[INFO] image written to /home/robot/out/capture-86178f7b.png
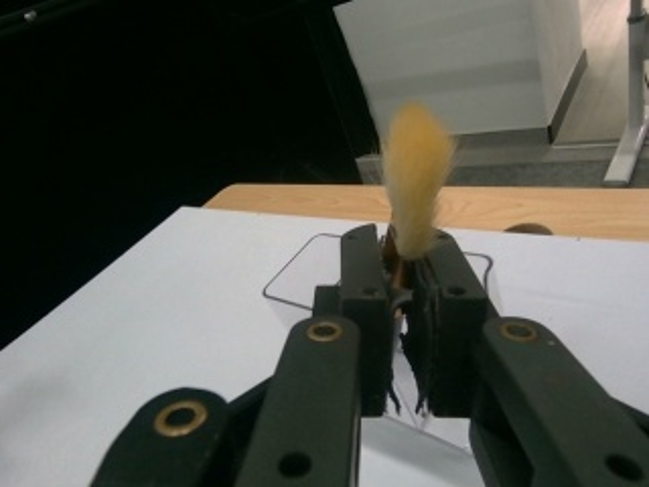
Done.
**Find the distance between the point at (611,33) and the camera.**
about 89.7 inches

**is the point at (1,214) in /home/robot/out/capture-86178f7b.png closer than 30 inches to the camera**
no

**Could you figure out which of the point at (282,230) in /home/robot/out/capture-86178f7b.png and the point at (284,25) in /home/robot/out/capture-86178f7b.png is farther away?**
the point at (284,25) in /home/robot/out/capture-86178f7b.png

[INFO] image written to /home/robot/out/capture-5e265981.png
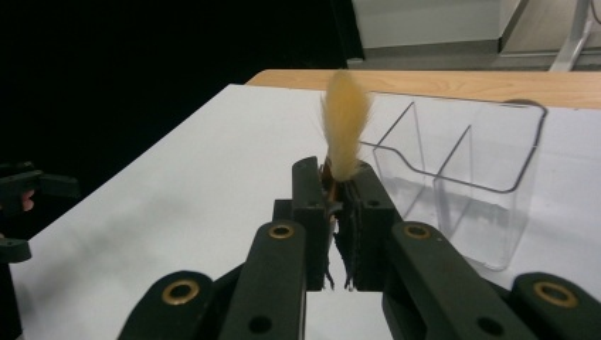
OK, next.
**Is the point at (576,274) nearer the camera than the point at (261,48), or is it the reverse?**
the point at (576,274)

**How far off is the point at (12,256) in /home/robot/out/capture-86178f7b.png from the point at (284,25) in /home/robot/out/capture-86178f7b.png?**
about 38.1 inches

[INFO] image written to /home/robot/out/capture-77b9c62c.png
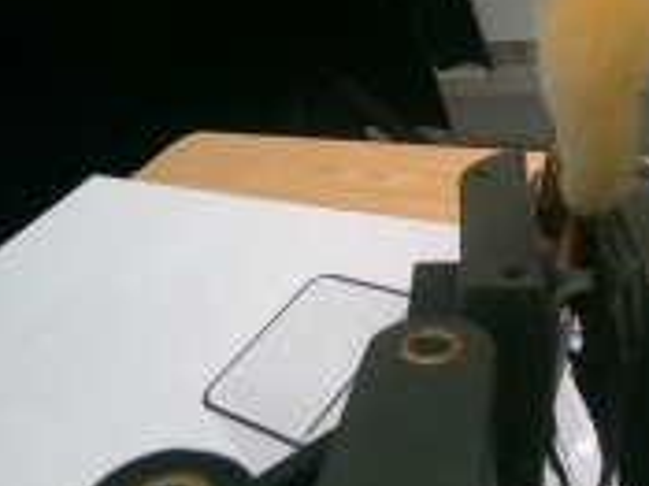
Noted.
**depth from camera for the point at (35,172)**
about 48.4 inches

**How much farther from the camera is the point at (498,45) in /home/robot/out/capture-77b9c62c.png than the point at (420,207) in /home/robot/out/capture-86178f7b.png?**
75.3 inches

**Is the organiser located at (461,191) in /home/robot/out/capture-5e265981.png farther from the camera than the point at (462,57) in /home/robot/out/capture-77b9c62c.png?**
no

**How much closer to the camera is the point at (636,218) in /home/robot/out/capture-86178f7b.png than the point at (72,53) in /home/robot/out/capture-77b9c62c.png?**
34.6 inches

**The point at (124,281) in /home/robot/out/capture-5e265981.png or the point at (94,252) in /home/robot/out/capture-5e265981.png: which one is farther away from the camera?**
the point at (94,252) in /home/robot/out/capture-5e265981.png

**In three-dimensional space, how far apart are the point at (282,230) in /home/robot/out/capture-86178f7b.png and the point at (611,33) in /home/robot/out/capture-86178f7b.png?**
about 102.9 inches

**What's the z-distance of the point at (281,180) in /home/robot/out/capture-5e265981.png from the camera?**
about 15.1 inches

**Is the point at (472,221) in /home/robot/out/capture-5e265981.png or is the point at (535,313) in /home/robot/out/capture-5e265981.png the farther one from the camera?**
the point at (472,221) in /home/robot/out/capture-5e265981.png

